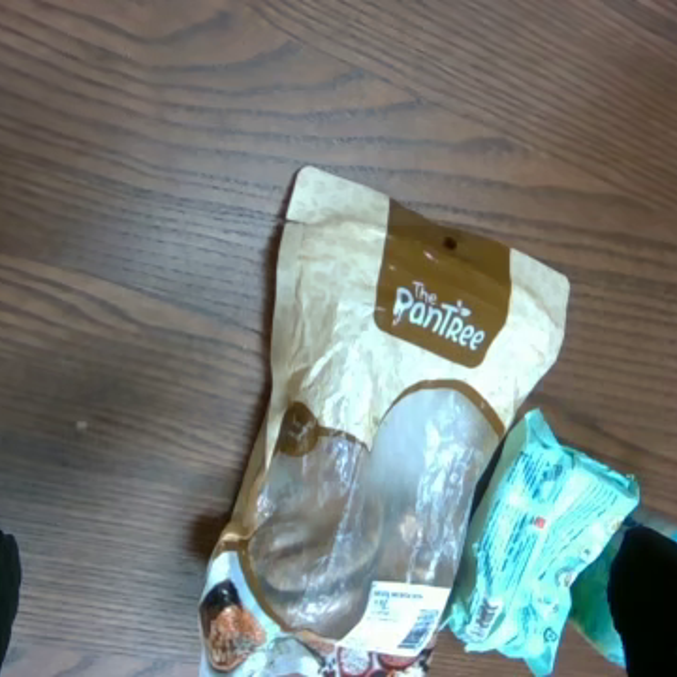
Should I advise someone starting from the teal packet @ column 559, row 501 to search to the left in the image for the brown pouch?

yes

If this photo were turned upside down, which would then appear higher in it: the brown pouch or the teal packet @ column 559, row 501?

the teal packet

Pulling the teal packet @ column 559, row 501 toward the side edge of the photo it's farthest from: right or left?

left

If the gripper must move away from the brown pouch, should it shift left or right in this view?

left

